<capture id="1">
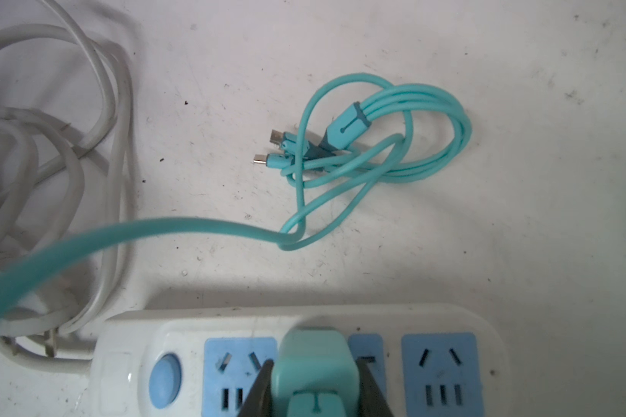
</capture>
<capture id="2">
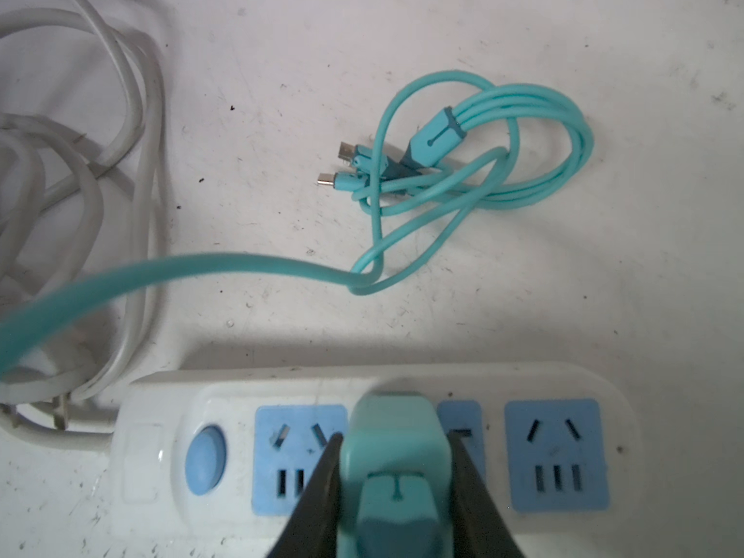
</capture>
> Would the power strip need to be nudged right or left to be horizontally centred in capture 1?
left
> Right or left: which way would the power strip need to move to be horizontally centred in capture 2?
left
